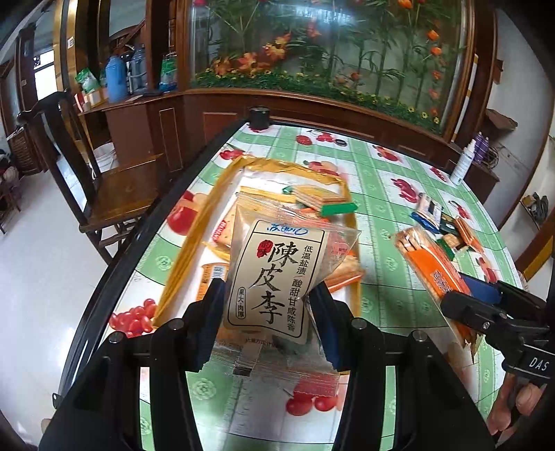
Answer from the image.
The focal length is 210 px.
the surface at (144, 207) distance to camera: 68.9 cm
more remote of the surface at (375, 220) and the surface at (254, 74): the surface at (254, 74)
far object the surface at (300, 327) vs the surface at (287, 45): the surface at (287, 45)
